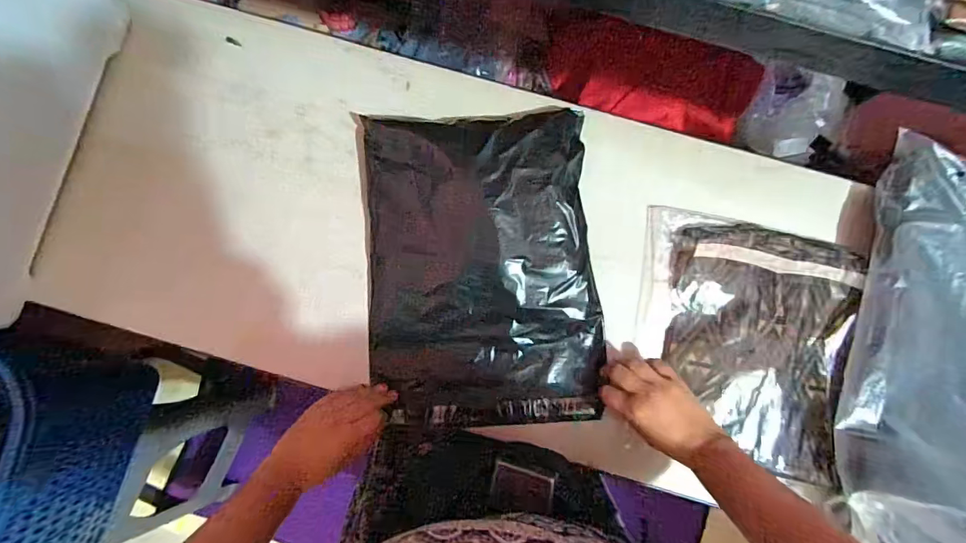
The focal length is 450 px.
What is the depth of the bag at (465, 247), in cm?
55.9
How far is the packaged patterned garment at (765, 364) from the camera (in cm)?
55.8
